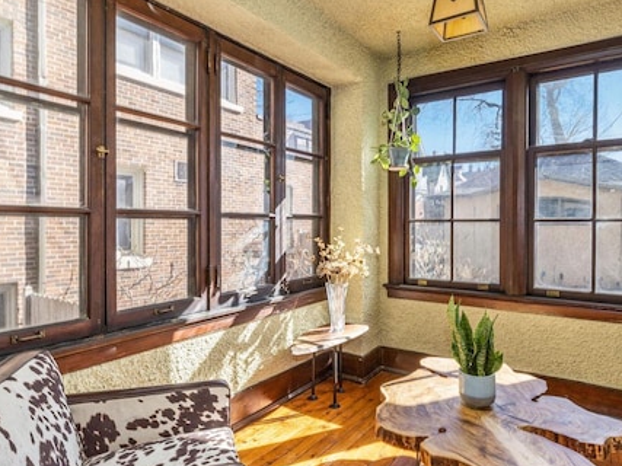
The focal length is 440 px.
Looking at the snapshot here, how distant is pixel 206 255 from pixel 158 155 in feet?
1.93

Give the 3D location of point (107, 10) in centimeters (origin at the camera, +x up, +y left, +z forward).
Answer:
(100, 92, 210)

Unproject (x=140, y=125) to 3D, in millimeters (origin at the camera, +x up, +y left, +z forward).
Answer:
(520, 837, 2248)

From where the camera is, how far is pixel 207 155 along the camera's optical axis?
2533 mm

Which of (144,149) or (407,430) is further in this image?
(144,149)

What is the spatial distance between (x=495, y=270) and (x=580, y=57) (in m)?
1.49

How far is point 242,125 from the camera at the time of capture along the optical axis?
9.29 feet

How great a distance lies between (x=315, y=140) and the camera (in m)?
3.51

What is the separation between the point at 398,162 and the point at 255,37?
1.27m

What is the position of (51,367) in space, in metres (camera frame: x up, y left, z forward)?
(-0.47, 0.90, 1.54)

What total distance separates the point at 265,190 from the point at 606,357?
2446 mm

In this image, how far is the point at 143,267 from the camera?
2.23m

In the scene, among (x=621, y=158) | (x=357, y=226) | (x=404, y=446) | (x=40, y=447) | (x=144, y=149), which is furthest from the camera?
(x=357, y=226)

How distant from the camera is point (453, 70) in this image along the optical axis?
3.38m

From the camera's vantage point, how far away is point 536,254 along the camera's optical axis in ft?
10.2

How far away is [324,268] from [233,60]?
4.74ft

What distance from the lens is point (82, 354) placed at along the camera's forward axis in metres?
1.86

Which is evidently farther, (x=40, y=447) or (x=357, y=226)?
(x=357, y=226)

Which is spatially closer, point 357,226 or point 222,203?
point 222,203

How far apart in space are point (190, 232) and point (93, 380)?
2.96 ft

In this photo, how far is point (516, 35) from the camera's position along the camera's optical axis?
10.2ft

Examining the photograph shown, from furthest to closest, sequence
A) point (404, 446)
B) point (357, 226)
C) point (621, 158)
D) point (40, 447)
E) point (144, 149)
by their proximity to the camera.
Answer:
1. point (357, 226)
2. point (621, 158)
3. point (144, 149)
4. point (404, 446)
5. point (40, 447)

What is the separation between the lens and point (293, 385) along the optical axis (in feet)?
10.3
